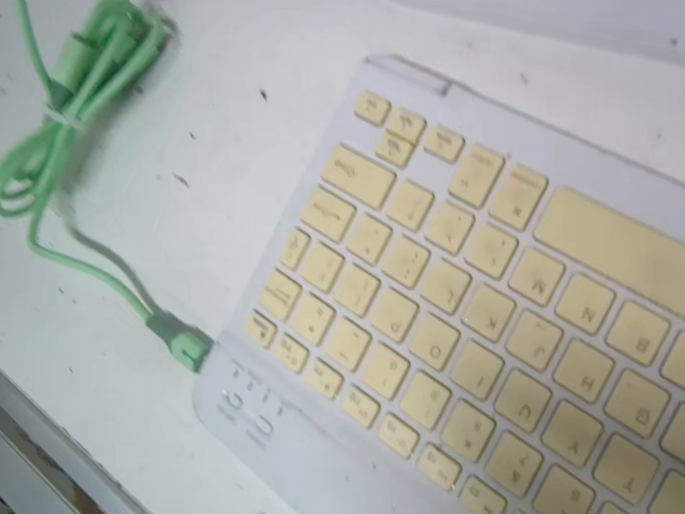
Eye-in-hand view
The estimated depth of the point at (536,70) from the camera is 0.16 m.
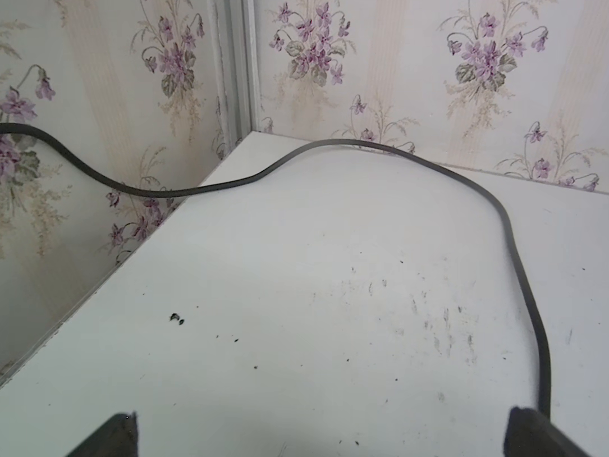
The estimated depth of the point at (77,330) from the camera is 0.30 m.
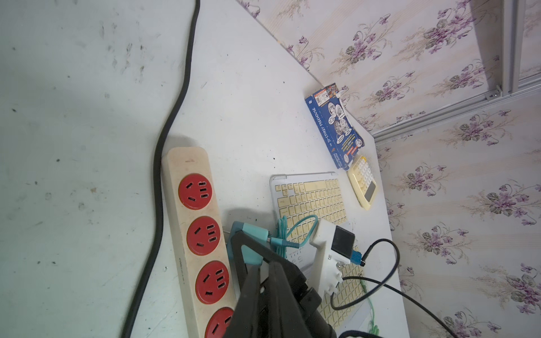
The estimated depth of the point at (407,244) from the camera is 0.71 m.
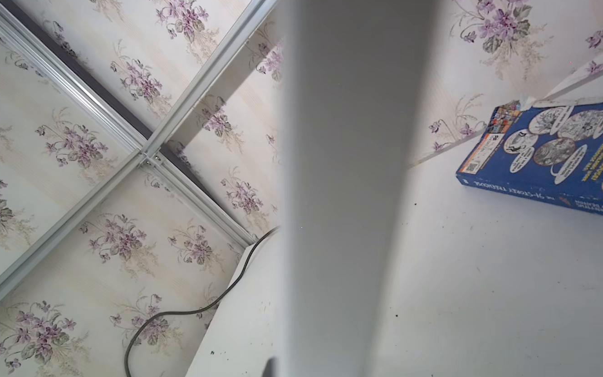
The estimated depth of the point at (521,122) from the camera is 0.44 m.
